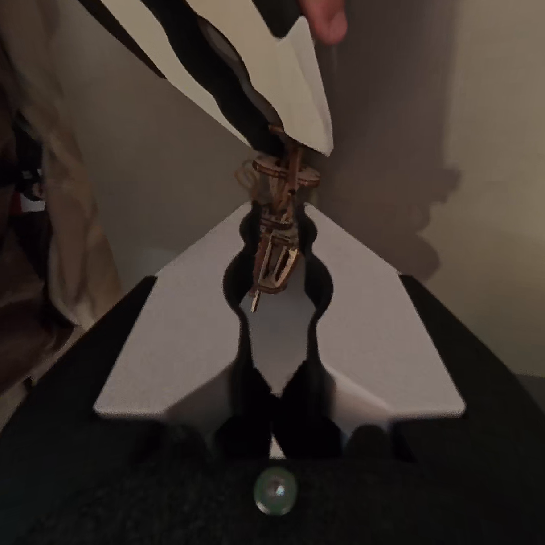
**Question:** Of the two, the point at column 384, row 420 and the point at column 41, row 209, which is closest to the camera?
**Answer:** The point at column 384, row 420

**Question:** Of the two, the point at column 129, row 392 and the point at column 317, row 448, which is closest to the camera?
**Answer:** The point at column 129, row 392

**Question:** Of the two, the point at column 64, row 67 and the point at column 293, row 6, which is closest to the camera?
**Answer:** The point at column 293, row 6

**Question:** Range to the point at column 173, row 186? No need to be exact.
**Answer:** 10 inches

**Question:** What's the straight distance from the point at column 173, row 186 over to the point at column 293, row 6? No need to be exact.
**Answer:** 7 inches

**Question:** For the log: distance between the point at column 317, row 448 and the point at column 129, row 392? No need to be exact.
**Answer:** 9 inches

